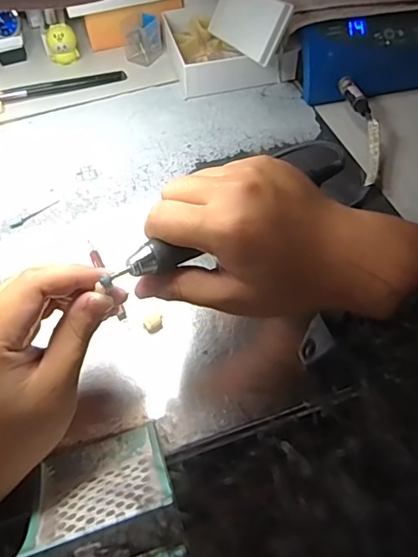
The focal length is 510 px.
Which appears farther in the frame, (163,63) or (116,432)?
(163,63)

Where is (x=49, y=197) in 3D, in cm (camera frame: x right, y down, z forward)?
(-14.7, -7.6, 45.1)

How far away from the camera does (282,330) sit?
0.417m

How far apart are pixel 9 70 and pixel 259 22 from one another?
0.311 metres

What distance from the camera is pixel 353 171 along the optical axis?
0.467m

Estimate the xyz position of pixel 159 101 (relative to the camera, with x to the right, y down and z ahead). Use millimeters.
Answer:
(-55, -194, 524)

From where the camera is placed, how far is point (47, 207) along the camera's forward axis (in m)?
0.445

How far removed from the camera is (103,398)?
357mm

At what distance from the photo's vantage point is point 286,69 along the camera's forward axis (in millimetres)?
529

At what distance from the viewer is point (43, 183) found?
0.462m

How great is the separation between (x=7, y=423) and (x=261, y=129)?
1.171ft

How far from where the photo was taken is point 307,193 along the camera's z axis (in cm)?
29.6

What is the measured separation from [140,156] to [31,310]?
0.255 metres

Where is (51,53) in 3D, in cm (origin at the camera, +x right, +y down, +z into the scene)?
(-18.7, -26.8, 55.6)

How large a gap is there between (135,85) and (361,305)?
1.248 feet

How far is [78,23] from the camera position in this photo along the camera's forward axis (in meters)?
0.553

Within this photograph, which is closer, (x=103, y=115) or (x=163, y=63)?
(x=103, y=115)

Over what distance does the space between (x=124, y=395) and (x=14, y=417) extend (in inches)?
4.03

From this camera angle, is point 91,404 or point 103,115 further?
point 103,115

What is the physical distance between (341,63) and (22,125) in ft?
1.111

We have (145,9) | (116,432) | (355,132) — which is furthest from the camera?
(145,9)

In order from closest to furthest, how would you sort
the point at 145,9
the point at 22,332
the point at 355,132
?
the point at 22,332
the point at 355,132
the point at 145,9

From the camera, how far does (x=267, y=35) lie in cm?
45.4
